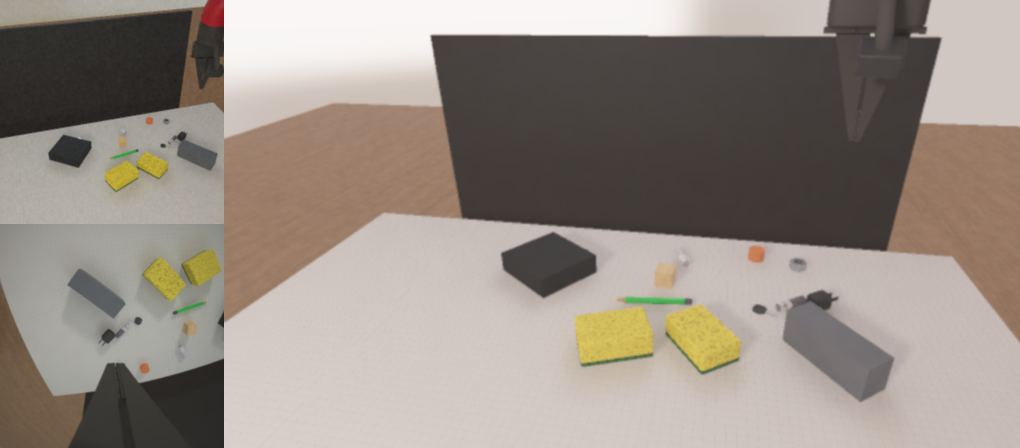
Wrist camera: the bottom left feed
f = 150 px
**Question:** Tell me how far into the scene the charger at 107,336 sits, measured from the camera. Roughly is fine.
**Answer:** Maybe 40cm.

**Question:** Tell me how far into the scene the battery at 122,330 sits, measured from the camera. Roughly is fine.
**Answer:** Maybe 41cm.

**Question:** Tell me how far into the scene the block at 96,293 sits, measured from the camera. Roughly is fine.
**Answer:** Maybe 32cm.

